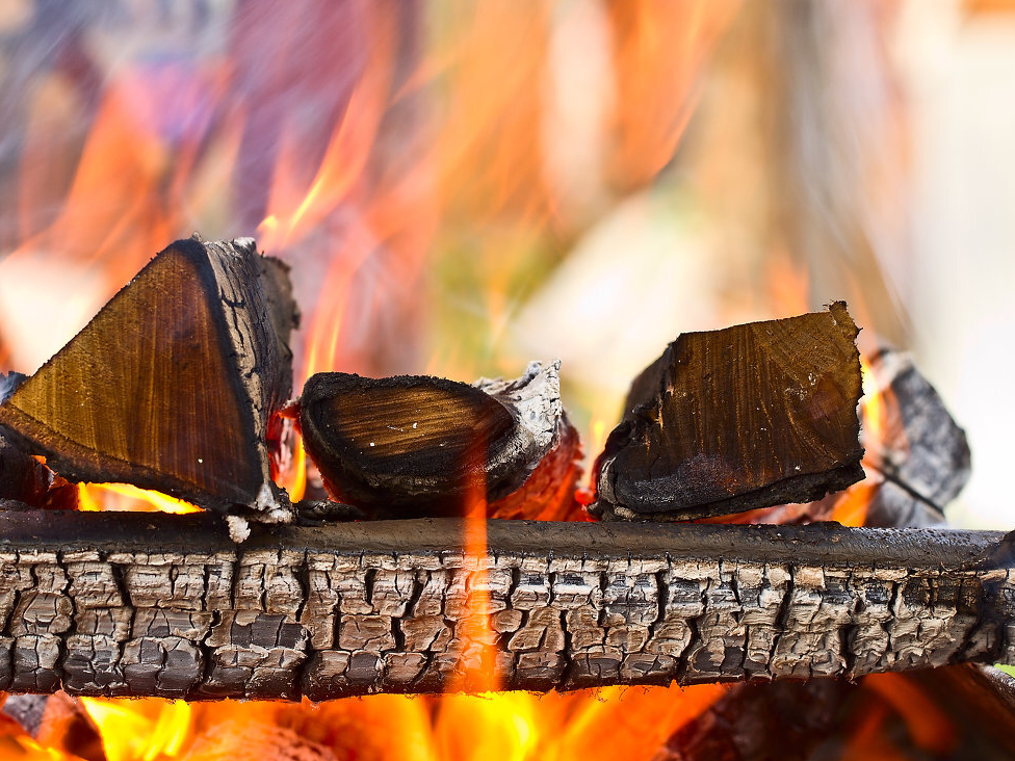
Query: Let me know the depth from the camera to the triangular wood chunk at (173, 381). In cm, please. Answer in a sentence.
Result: The range from the camera to the triangular wood chunk at (173, 381) is 29.3 cm.
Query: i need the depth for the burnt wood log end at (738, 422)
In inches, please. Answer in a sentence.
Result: Relative to the camera, the burnt wood log end at (738, 422) sits at a depth of 12.6 in.
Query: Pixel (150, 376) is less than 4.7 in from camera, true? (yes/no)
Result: no
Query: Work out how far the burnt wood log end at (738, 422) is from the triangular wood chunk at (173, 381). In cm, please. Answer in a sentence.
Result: The 3D distance between the burnt wood log end at (738, 422) and the triangular wood chunk at (173, 381) comes to 18.0 cm.
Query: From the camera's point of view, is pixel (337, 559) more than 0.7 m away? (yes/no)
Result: no
